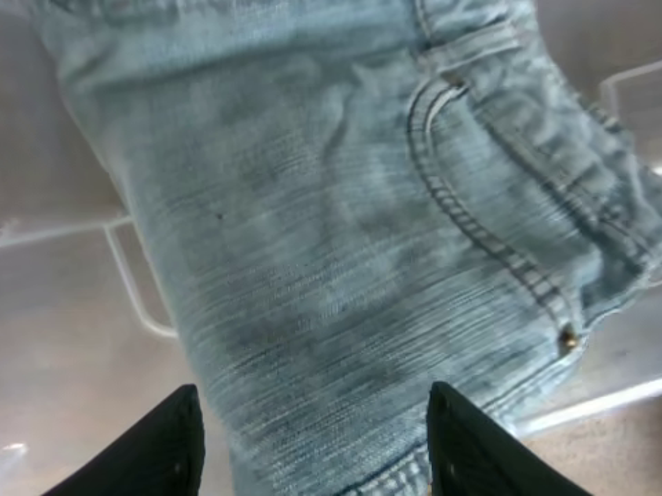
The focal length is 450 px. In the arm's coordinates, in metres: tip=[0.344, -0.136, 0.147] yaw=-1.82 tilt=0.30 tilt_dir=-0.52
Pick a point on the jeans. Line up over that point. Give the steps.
Jeans: at (345, 234)
Going straight down, the gripper lands at: (307, 364)
Gap right in the image ~ 0.012 m
Gap up in the image ~ 0.031 m
Image right, in the arm's axes = (cos(yaw), sin(yaw)) = (cos(-1.82), sin(-1.82)) = (-0.247, -0.969)
Image up, in the arm's axes = (-sin(yaw), cos(yaw)) = (0.969, -0.247)
Move = gap right * image right + gap up * image up = 0.012 * (-0.247, -0.969) + 0.031 * (0.969, -0.247) = (0.027, -0.019) m
New position = tip + move = (0.344, -0.136) + (0.027, -0.019) = (0.371, -0.155) m
Distance to move = sqrt(0.027**2 + (-0.019)**2) = 0.033 m
Already lined up (within 0.02 m)? 0.033 >= 0.02, so no
